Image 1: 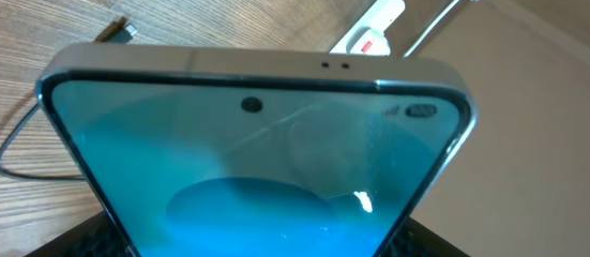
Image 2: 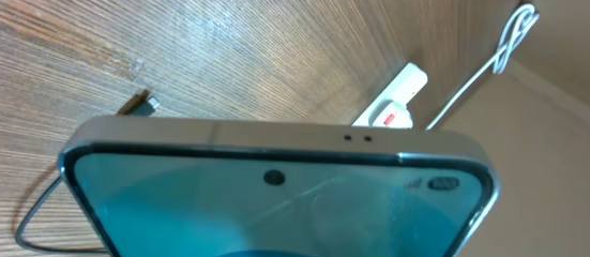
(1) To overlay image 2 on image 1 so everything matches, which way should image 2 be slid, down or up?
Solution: Up.
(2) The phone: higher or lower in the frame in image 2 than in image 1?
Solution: Lower.
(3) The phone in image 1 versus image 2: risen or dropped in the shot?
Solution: Risen.
